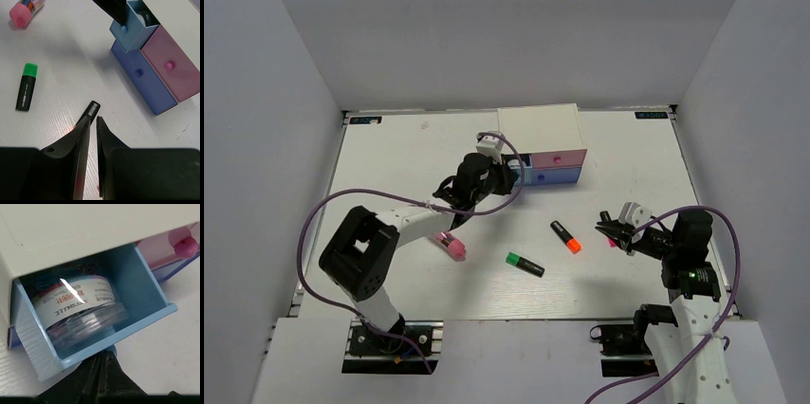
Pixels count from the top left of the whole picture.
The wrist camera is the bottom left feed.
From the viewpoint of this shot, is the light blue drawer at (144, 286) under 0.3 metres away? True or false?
True

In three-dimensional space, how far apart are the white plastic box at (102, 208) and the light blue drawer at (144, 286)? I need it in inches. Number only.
2.0

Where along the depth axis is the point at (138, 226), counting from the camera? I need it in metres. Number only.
0.151

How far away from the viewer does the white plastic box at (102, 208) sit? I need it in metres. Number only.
0.146

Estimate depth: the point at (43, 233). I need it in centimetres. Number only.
12.7

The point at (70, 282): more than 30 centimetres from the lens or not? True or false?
False

